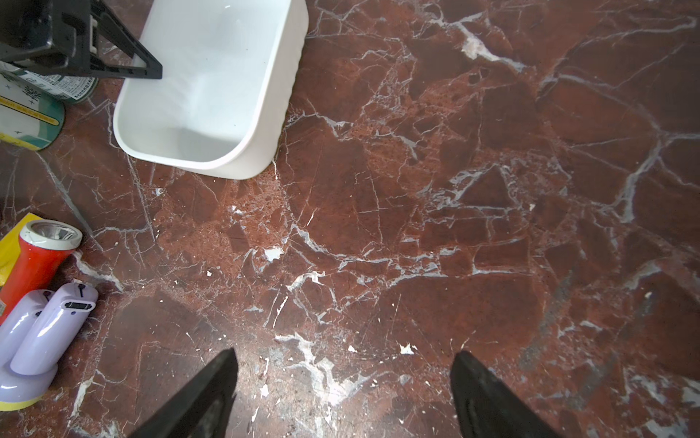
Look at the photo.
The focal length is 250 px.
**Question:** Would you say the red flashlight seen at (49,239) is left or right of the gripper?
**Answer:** left

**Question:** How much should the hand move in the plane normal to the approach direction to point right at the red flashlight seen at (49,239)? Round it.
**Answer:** 33 cm to the left, then 5 cm down

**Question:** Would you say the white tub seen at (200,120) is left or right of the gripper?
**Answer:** left

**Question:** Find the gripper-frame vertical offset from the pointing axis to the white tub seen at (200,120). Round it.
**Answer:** 5 cm up

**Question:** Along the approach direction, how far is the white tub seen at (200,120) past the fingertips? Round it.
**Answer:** 27 cm

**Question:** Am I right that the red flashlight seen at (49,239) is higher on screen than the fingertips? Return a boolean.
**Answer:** true

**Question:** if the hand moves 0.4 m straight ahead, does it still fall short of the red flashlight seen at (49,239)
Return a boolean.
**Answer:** false

